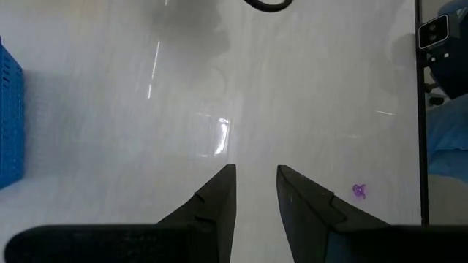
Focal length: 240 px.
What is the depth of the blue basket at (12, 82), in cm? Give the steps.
Real size ~ 12.7 cm
Edge pixels: (12, 57), (12, 183)
Size in pixels = 183 - 57 = 126 px
Depth = focal length * real size / size in pixels = 240 * 12.7 / 126 = 24.2 cm
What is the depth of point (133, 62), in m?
0.294
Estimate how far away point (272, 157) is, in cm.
32.3
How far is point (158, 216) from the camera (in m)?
0.281
